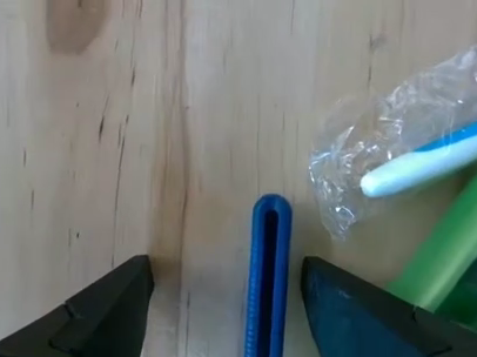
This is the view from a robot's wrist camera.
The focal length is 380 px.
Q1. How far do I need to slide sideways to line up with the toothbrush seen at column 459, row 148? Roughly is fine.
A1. 6 cm right

